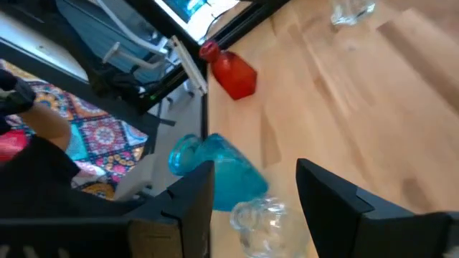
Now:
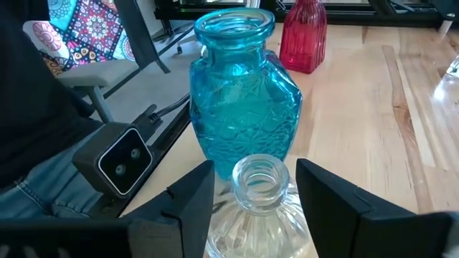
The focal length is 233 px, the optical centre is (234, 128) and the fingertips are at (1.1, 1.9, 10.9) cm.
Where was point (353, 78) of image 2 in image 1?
[282, 75]
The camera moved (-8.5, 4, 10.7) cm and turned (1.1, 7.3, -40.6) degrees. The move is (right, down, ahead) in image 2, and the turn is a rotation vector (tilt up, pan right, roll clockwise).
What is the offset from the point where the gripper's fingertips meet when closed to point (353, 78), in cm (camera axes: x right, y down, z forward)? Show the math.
Same point in image 1: (282, 75)
Lens distortion: small
Corrected for the turn = (282, 75) rotated by (-1.1, -7.3, 40.6) degrees = (275, 113)
Shift in x = 275 - 353 = -78 px
Pixels from centre = 275 - 234 = 41 px
Depth = (focal length · move right - pixels from centre · move ahead) / shift = (233 · (-8.5) - 41 · 10.7) / (-78) = (-1980.5 - 438.7) / (-78) = -2419.2 / (-78) = 31.0 cm
Right of the camera ≈ 16.1 cm
Down from the camera ≈ -6.8 cm
Offset = (right, down, depth) - fingertips = (16.1, -6.8, 31.0) - (1.1, 1.9, 10.9) = (15.0, -8.7, 20.1) cm
Between the fingers? no
